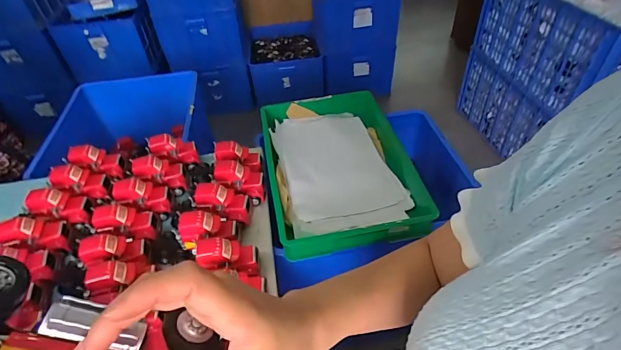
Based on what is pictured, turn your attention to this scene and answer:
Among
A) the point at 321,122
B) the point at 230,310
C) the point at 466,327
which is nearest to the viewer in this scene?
the point at 230,310

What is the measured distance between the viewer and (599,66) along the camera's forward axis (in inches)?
56.18

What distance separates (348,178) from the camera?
1.007m

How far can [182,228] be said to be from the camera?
0.776 m

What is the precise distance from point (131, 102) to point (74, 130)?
25.6 centimetres

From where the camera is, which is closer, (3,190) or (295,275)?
(295,275)

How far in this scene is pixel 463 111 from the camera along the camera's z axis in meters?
2.442

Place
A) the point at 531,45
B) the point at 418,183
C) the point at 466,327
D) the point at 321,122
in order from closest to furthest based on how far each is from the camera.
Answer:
the point at 466,327, the point at 418,183, the point at 321,122, the point at 531,45

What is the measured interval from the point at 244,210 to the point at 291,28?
2.230 meters

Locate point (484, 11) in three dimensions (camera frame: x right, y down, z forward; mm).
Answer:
(971, -914, 2025)

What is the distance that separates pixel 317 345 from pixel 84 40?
251.1 centimetres

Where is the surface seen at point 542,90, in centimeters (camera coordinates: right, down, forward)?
(110.5, -40.2, 172.6)

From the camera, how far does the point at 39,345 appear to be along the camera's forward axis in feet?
0.583

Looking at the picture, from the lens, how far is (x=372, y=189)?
3.216ft

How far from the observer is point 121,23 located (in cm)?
216.1

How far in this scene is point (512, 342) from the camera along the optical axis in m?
0.196

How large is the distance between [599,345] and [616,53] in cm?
168.7

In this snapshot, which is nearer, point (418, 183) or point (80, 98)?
point (418, 183)

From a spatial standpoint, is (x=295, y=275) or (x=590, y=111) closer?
(x=590, y=111)

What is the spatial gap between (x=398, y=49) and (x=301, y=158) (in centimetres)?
200.3

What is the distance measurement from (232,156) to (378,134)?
480 mm

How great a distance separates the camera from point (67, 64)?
2212 mm

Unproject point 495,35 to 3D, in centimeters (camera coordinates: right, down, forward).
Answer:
(100.7, -75.7, 197.2)
